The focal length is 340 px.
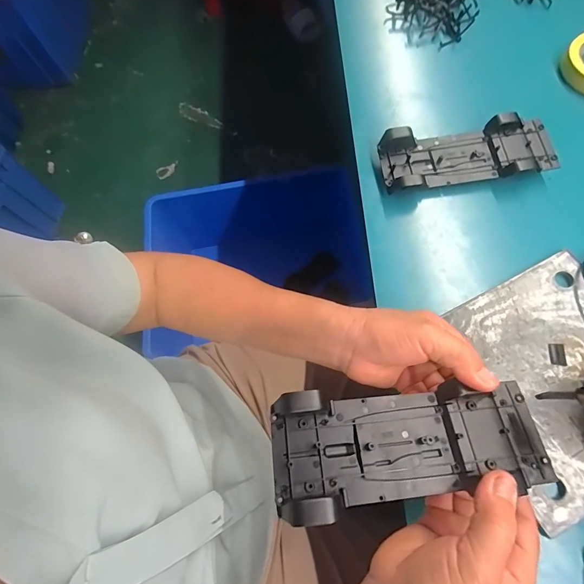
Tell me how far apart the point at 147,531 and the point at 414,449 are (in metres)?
0.19

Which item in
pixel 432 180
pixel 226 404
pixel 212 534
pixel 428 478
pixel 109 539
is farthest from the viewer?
pixel 226 404

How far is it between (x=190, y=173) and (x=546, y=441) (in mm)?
1540

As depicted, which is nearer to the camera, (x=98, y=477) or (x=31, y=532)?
(x=31, y=532)

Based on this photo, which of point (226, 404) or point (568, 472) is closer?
point (568, 472)

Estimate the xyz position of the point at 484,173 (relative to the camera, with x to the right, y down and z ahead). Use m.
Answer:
(0.220, -0.135, 0.389)

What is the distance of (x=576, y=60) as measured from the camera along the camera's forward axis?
449 mm

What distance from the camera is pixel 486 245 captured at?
374mm

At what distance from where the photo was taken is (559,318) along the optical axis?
1.082 ft

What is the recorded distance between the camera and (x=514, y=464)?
0.773ft

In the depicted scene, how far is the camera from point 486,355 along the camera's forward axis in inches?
12.70

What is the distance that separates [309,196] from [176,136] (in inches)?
32.16

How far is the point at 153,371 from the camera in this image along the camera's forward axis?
12.56 inches

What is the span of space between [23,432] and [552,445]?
1.295 ft

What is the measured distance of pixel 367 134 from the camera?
43.4 cm

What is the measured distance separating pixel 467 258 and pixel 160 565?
0.38 meters

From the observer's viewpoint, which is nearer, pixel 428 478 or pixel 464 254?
pixel 428 478

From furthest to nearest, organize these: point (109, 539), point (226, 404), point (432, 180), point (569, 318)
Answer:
point (226, 404) → point (432, 180) → point (569, 318) → point (109, 539)

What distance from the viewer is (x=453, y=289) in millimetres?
357

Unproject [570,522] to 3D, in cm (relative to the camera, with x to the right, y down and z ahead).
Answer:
(22.5, 18.6, 26.8)

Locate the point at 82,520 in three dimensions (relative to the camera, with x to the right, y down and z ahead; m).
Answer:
(-0.119, 0.131, 0.194)

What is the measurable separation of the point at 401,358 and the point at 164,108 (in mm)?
1562

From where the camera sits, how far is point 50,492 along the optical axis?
18.9 centimetres
